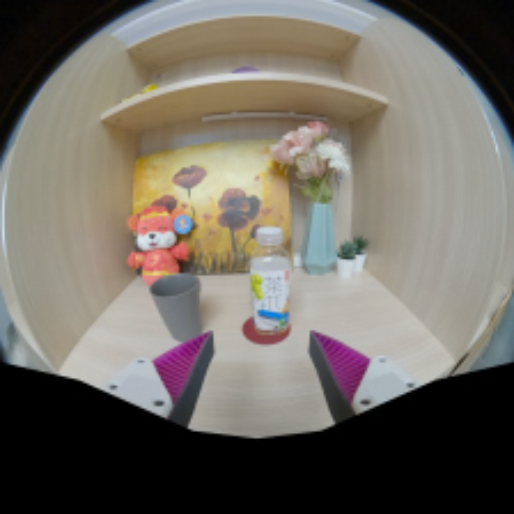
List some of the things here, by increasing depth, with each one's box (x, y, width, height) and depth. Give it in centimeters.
- purple object: [312, 333, 57, 71]; 9.6 cm
- purple object: [154, 333, 59, 94]; 9.7 cm
- gray cup: [149, 273, 53, 69]; 27.4 cm
- plastic drink bottle: [250, 227, 41, 108]; 28.7 cm
- red round coaster: [243, 317, 48, 27]; 35.2 cm
- pink and white flower: [307, 122, 21, 20]; 39.2 cm
- pink and white flower: [282, 126, 32, 30]; 39.8 cm
- pink and white flower: [271, 138, 23, 27]; 44.0 cm
- pink and white flower: [296, 151, 32, 28]; 45.7 cm
- red plush toy: [126, 207, 67, 78]; 46.8 cm
- small potted succulent: [337, 241, 19, 37]; 51.8 cm
- teal vase: [301, 202, 36, 73]; 52.1 cm
- small potted succulent: [353, 236, 16, 35]; 54.6 cm
- poppy flower painting: [133, 140, 158, 135]; 55.1 cm

